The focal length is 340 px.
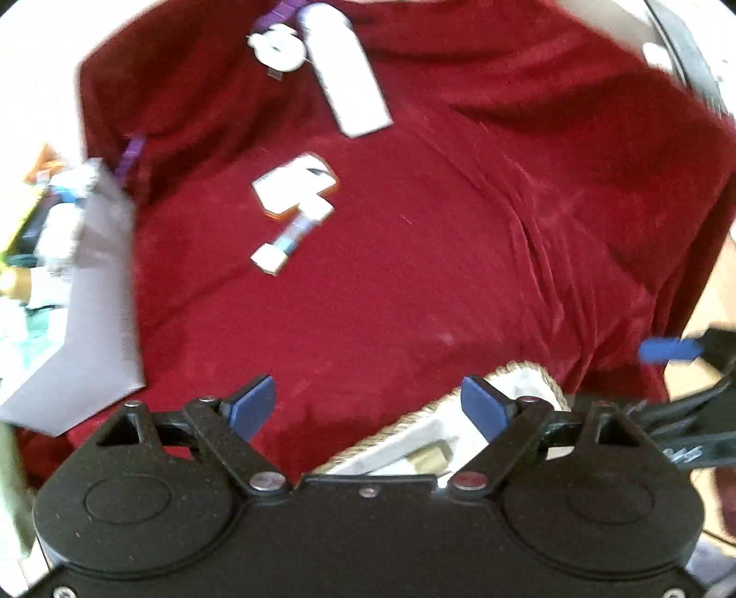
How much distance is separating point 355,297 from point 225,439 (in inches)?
9.58

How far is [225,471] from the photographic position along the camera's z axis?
0.204ft

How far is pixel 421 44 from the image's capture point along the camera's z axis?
0.338 metres

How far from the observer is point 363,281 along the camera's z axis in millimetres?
318

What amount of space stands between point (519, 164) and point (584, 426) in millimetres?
336

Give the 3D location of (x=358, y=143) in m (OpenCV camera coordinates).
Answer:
(-0.013, -0.188, 0.383)

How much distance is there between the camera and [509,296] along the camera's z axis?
11.20 inches

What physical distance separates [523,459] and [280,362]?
0.260 metres

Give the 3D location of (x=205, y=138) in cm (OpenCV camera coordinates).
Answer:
(-20.4, -20.1, 35.9)

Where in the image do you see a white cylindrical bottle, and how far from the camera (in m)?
[343,69], 0.339 m

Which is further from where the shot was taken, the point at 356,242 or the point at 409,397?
the point at 356,242

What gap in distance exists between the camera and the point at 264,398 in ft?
0.400

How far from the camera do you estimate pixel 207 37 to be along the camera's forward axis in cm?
26.0

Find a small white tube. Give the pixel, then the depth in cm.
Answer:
(290, 235), 34.6 cm

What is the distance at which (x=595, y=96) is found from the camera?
9.53 inches

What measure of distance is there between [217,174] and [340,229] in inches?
8.13

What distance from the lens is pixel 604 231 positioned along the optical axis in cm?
27.8

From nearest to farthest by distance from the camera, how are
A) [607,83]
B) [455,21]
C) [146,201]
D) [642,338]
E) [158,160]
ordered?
1. [607,83]
2. [642,338]
3. [455,21]
4. [158,160]
5. [146,201]

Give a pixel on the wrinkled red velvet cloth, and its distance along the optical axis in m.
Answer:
(414, 276), 0.311 m

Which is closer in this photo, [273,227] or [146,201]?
[273,227]
